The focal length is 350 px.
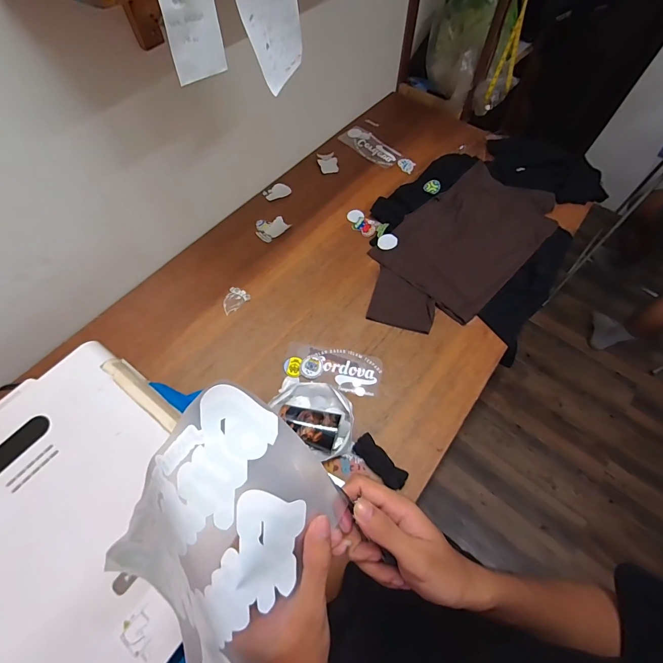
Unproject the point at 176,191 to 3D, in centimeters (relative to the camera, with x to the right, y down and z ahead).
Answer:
(-44.6, -40.4, 99.6)

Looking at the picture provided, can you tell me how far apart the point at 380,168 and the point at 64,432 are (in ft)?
3.829

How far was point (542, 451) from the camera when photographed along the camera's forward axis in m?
1.570

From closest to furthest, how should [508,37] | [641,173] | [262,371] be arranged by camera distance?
[262,371], [508,37], [641,173]

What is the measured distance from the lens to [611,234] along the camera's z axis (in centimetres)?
165.0

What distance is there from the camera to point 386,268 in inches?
39.85

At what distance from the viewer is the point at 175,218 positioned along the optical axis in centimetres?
101.5

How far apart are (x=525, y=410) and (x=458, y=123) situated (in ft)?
4.222

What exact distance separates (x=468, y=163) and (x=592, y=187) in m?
0.488

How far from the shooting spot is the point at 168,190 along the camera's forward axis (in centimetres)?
97.9

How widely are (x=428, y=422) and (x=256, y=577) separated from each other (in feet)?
2.096

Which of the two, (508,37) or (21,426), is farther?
(508,37)

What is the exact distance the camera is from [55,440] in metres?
0.601

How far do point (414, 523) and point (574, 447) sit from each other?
1711 mm

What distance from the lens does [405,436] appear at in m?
0.791

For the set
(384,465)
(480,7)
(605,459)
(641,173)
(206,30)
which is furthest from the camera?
(641,173)

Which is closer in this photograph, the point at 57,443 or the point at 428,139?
the point at 57,443

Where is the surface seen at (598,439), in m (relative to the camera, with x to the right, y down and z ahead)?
(1.231, 0.496, 1.592)

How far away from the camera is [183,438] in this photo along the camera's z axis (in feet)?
0.770

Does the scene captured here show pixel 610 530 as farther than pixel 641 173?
No

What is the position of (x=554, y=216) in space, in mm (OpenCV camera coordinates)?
(710, -365, 1099)

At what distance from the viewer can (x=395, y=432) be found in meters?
0.792

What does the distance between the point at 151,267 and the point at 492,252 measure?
1002 mm
